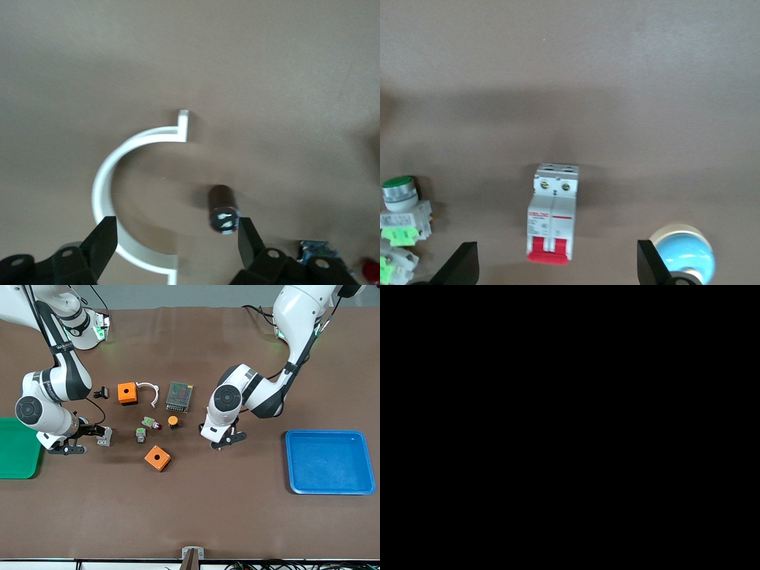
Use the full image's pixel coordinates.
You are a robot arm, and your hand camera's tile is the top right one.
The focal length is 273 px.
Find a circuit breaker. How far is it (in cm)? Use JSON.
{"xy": [553, 212], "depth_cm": 21.0}
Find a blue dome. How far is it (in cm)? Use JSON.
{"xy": [687, 252], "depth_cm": 25.3}
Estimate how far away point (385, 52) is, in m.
0.244
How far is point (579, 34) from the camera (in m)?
0.234
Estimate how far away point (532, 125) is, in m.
0.257
